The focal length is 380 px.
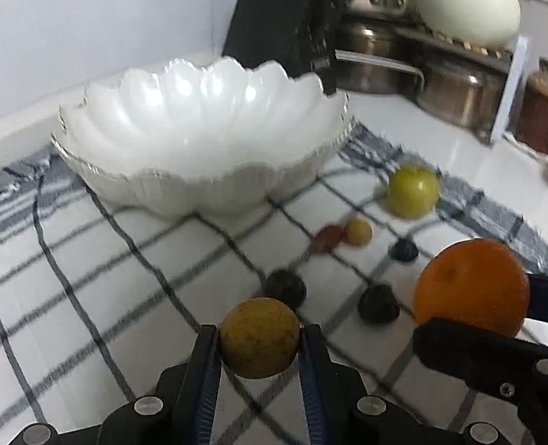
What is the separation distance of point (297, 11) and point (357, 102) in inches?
7.67

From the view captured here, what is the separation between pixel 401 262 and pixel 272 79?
10.79 inches

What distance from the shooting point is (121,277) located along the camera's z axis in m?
0.255

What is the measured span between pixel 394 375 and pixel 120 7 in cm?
49.0

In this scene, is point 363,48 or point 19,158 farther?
point 363,48

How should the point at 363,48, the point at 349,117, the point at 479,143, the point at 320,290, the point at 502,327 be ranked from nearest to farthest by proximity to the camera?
1. the point at 502,327
2. the point at 320,290
3. the point at 349,117
4. the point at 479,143
5. the point at 363,48

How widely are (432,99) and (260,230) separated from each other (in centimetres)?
38.7

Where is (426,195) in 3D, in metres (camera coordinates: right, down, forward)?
(0.131, -0.024, 0.303)

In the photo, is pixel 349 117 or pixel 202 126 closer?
pixel 349 117

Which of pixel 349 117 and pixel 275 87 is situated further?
pixel 275 87

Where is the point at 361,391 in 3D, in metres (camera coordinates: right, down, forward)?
(0.022, 0.042, 0.085)

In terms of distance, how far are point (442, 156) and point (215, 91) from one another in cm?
29.4

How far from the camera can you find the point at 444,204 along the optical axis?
0.347 m

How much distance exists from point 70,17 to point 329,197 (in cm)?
36.5

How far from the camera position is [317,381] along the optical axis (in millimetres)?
89

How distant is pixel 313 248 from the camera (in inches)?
11.20

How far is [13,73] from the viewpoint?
0.330 m

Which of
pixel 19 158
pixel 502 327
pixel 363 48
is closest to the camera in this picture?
pixel 502 327

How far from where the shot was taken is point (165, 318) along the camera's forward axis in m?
0.231

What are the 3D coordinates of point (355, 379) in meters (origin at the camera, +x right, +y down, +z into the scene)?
(0.022, 0.041, 0.090)

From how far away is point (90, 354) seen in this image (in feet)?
0.668

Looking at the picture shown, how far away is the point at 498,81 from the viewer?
44.8cm

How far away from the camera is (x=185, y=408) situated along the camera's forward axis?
7.6 cm
